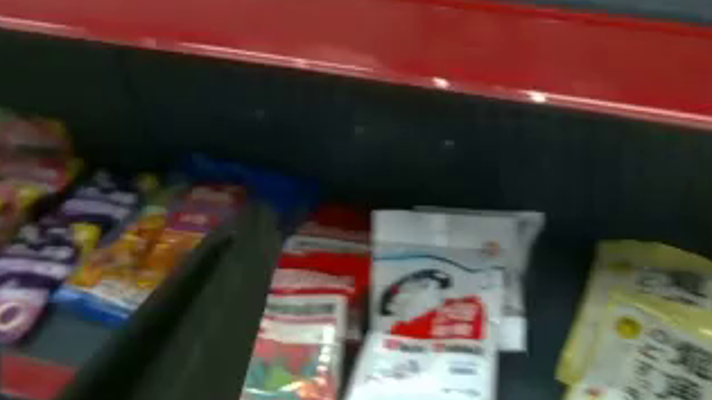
(1) how about the surface at (509, 141), is it farther than 1000 mm from the camera
(yes/no)
Solution: No.
(2) For this photo, is the surface at (50, 39) or the surface at (168, 46) closer to the camera? Tell me briefly.
Solution: That's the surface at (168, 46).
(3) Find the depth of the surface at (77, 19). Tell me briefly.
Solution: It's 413 mm away.
(4) I'd like the distance from the camera to the surface at (163, 202). Tell me briefly.
Solution: 869 mm.
(5) What distance separates the surface at (30, 261) from the camera? Tell me briefly.
Solution: Roughly 866 mm.
(6) Need depth of the surface at (290, 77) from the camera. Tell me briefly.
Solution: Roughly 816 mm from the viewpoint.
